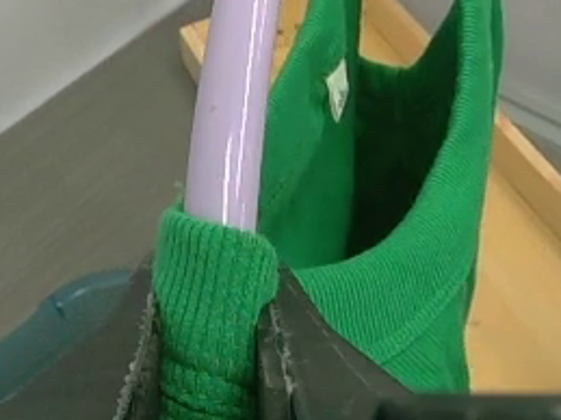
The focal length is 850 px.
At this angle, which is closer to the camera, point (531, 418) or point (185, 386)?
point (531, 418)

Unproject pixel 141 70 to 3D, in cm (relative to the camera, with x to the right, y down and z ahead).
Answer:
(-16.0, -16.1, 96.7)

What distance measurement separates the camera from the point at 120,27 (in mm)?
1001

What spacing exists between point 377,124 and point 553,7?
71.2 cm

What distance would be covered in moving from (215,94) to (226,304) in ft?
0.10

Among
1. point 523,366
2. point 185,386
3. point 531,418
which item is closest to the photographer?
point 531,418

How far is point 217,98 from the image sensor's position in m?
0.12

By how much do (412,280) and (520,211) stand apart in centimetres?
67.1

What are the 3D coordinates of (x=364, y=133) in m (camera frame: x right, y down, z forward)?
(0.025, -0.023, 0.254)

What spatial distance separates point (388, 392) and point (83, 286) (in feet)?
2.02

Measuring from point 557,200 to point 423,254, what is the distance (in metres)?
0.64

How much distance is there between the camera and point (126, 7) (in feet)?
3.26

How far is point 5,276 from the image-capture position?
31.05 inches

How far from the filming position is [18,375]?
0.66 metres

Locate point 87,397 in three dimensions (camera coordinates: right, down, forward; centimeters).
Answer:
(-2.0, 1.9, 8.8)

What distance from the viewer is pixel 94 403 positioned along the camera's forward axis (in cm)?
8.6

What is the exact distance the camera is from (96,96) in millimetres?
942

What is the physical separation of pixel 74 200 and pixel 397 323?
28.09 inches

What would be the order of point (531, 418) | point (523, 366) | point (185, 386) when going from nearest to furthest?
1. point (531, 418)
2. point (185, 386)
3. point (523, 366)

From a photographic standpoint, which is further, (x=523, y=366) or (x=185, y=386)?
(x=523, y=366)

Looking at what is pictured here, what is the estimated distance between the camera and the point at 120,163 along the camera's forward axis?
87.6cm

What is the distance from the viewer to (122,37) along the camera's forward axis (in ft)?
3.29
